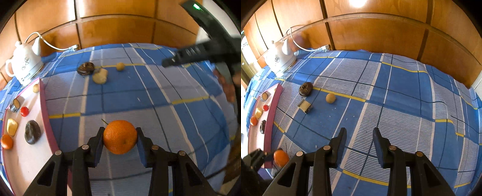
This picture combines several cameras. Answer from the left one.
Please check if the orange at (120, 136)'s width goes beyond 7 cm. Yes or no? no
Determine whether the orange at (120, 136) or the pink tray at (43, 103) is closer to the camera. orange
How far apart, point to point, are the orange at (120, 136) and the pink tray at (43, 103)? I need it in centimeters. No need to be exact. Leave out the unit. 18
